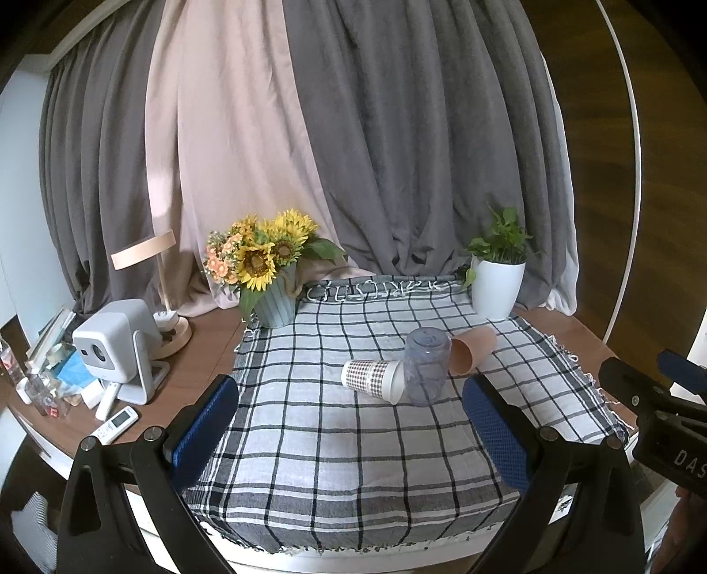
Which has the lower depth value, the checked paper cup @ 374,379 or the checked tablecloth @ 336,451?
a. the checked paper cup
b. the checked tablecloth

b

Camera-to-sunflower pot @ 274,300 range?
a. 16.8 inches
b. 24.3 inches
c. 8.0 inches
d. 11.6 inches

b

Tell me the distance from the viewpoint to the white plant pot @ 497,287.
a. 45.7 inches
b. 22.5 inches

b

Please report how much more distance separates the camera from the spot at 419,213 than from the spot at 195,389.
a. 8.4 inches
b. 12.1 inches
c. 5.9 inches
d. 17.4 inches

a

how far away is the tan cup @ 472,351 from the checked tablecloth @ 336,451
a. 16.5 inches
b. 10.9 inches
c. 38.0 inches
d. 25.1 inches

b

Give me the depth of the spot at 237,318.
a. 28.5 inches
b. 18.3 inches
c. 44.5 inches
d. 69.4 inches

a

